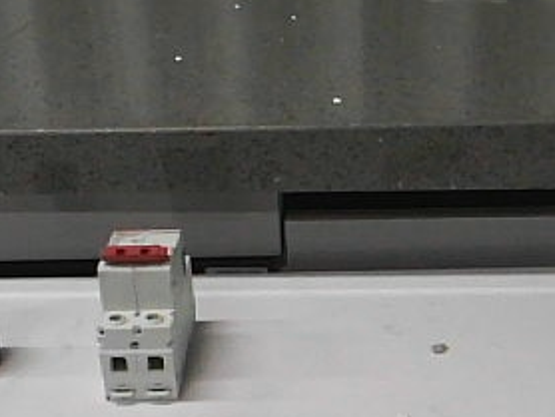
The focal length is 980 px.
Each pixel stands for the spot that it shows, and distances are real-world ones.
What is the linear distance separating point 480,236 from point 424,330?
0.311 ft

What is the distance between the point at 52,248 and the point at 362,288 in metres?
0.188

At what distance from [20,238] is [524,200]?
306mm

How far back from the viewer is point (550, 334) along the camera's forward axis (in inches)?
20.46

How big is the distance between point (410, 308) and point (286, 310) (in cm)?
7.0

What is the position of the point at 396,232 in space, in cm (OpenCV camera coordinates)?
(7.2, 1.5, 59.9)

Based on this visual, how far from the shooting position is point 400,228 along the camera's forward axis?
598mm

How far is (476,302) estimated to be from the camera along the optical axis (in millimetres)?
555

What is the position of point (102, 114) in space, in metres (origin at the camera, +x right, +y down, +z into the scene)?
(-0.103, -0.055, 0.584)

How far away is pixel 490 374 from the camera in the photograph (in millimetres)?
486

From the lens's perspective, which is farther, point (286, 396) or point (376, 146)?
point (376, 146)

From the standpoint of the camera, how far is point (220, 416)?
46.1 cm

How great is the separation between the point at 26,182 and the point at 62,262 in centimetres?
6.0

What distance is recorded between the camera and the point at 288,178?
0.564 metres

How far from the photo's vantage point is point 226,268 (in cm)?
60.9

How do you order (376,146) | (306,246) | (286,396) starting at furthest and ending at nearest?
(306,246) → (376,146) → (286,396)

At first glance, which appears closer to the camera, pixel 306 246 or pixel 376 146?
pixel 376 146

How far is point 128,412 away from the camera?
468 mm

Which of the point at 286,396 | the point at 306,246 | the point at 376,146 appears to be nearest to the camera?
the point at 286,396

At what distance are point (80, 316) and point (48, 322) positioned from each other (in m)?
0.018

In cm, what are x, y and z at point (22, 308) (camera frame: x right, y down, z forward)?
(-14.8, 5.8, 56.9)

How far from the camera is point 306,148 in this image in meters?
0.557

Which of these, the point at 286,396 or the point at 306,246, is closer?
the point at 286,396
